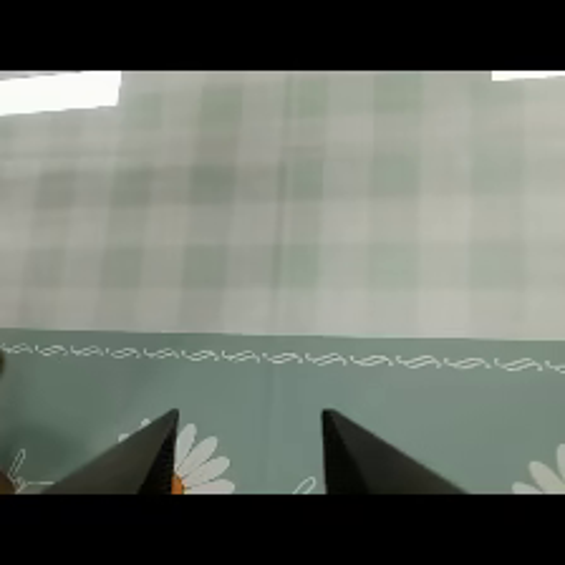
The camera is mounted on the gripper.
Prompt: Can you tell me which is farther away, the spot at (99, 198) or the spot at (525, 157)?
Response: the spot at (99, 198)

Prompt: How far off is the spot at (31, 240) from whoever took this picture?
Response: 54.7 cm

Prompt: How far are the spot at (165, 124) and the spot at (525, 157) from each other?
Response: 31.2 cm

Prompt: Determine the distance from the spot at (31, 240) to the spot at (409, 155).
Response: 35.0 cm

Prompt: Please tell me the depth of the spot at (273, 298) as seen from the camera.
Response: 47.6 cm

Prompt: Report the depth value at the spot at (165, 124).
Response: 54.2 cm

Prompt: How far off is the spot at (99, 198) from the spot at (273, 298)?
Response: 19.7 cm

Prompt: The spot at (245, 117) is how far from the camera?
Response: 52.3 cm

